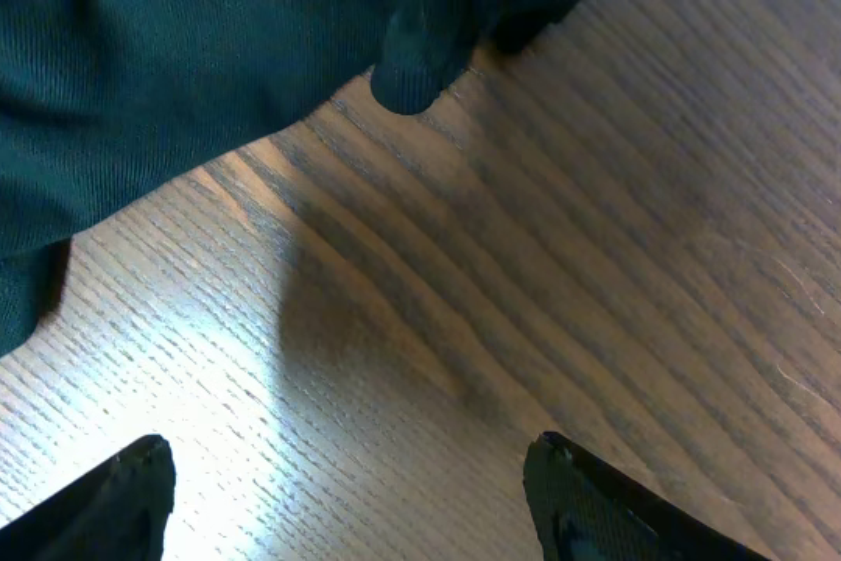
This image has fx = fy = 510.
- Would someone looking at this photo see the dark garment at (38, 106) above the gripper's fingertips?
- Yes.
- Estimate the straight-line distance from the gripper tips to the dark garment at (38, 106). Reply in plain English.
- My estimate: 10.9cm.
